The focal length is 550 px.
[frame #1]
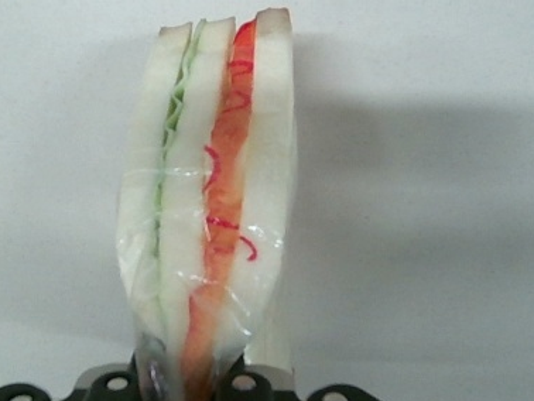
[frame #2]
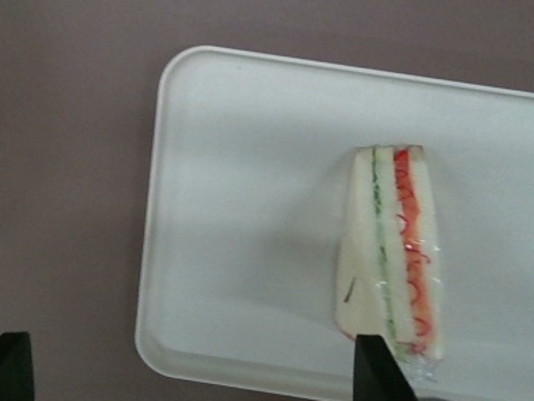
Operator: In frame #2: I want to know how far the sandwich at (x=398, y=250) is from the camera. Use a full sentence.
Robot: From where the picture was taken, the sandwich at (x=398, y=250) is about 0.356 m away.
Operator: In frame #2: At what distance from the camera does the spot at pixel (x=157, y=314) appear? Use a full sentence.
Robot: The spot at pixel (x=157, y=314) appears at a camera distance of 0.442 m.
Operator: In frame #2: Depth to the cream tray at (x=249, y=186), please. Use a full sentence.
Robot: Seen from the camera, the cream tray at (x=249, y=186) lies at a depth of 0.408 m.
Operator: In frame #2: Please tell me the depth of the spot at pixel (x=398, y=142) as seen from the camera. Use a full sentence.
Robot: The spot at pixel (x=398, y=142) appears at a camera distance of 0.395 m.
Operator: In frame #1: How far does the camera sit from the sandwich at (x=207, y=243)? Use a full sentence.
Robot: The range from the camera to the sandwich at (x=207, y=243) is 0.133 m.
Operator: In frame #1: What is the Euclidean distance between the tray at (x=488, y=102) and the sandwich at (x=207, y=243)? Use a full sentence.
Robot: The estimated distance from the sandwich at (x=207, y=243) to the tray at (x=488, y=102) is 0.156 m.
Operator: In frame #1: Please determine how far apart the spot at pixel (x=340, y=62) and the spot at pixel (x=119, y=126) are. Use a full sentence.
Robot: A straight line from the spot at pixel (x=340, y=62) to the spot at pixel (x=119, y=126) would be 0.101 m long.
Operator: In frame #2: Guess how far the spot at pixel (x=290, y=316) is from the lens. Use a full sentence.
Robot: The spot at pixel (x=290, y=316) lies at roughly 0.440 m from the camera.
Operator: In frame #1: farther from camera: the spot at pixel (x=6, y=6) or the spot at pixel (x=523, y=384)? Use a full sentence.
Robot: Of the pair the spot at pixel (x=6, y=6) and the spot at pixel (x=523, y=384), the one farther out is the spot at pixel (x=523, y=384).
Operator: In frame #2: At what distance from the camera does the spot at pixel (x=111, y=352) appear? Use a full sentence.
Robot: Relative to the camera, the spot at pixel (x=111, y=352) sits at a depth of 0.456 m.
